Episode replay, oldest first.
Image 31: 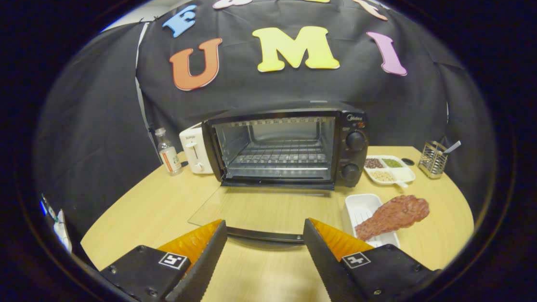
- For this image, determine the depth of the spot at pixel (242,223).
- 25.9cm
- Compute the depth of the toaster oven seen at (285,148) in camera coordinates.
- 47.6cm
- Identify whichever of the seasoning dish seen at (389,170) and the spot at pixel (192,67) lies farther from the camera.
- The spot at pixel (192,67)
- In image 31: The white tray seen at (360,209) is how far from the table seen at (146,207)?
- 53.2cm
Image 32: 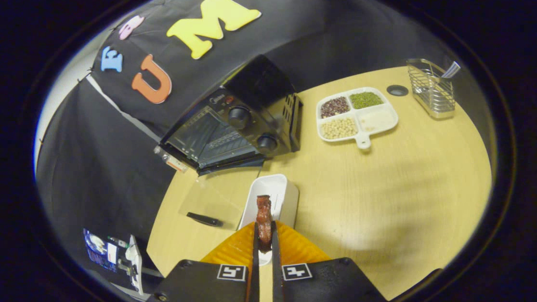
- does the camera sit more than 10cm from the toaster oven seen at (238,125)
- Yes
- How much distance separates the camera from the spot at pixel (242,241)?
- 9.5cm
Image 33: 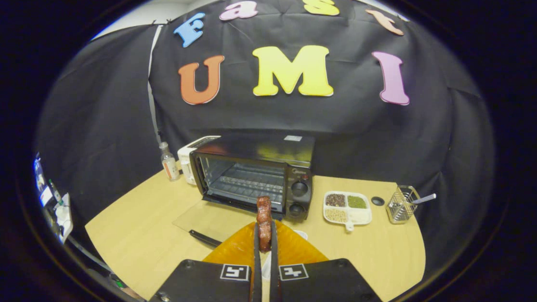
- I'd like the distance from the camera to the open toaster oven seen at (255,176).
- 54.4cm
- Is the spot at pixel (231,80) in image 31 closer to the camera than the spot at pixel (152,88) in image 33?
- Yes
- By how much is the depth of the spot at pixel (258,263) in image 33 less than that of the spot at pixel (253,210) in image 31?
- 22.9cm
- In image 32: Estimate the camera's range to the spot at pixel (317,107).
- 33.9cm
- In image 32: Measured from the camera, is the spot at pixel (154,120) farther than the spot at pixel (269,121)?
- Yes
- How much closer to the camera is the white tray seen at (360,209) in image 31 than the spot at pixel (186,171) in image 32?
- 39.7cm
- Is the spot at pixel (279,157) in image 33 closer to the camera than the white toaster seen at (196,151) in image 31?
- Yes
